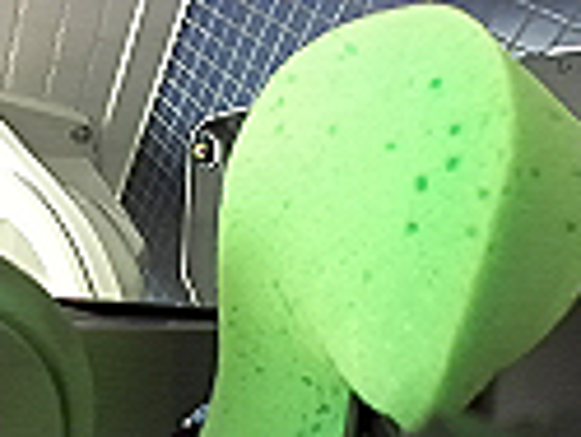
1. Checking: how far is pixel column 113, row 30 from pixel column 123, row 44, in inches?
A straight line from pixel column 113, row 30 to pixel column 123, row 44 would be 1.5in long.
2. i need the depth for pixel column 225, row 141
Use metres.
The depth of pixel column 225, row 141 is 0.606m.
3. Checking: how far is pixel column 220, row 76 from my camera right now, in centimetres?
The estimated depth of pixel column 220, row 76 from the camera is 98.3cm.
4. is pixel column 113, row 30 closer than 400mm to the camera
no
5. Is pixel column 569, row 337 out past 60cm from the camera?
no
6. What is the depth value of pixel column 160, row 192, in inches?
Pixel column 160, row 192 lies at roughly 45.8in from the camera.
